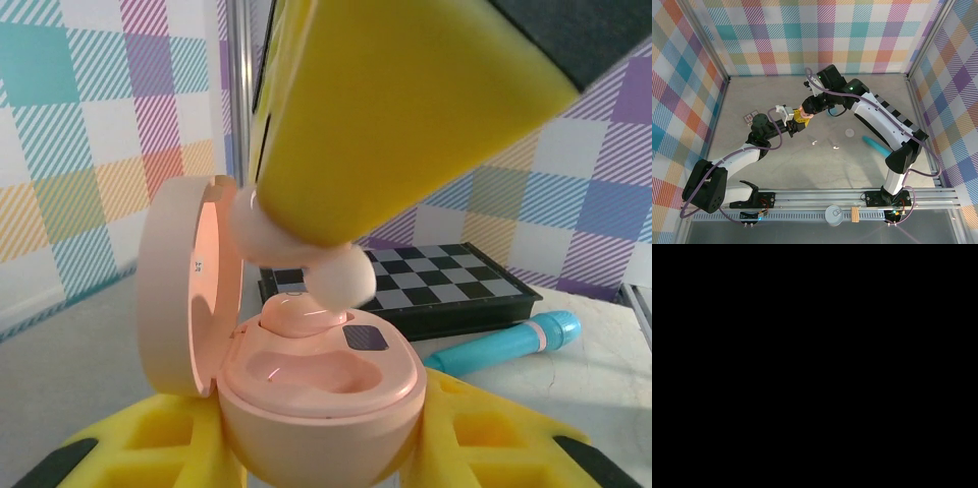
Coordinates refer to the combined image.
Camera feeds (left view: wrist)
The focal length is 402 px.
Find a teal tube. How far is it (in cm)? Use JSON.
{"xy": [509, 345], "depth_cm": 45.2}
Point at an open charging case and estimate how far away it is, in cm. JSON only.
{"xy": [317, 408], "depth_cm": 6.1}
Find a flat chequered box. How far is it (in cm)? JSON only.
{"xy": [407, 286], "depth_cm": 54.0}
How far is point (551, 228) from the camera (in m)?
0.67
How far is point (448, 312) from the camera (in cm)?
49.6
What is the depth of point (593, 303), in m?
0.59
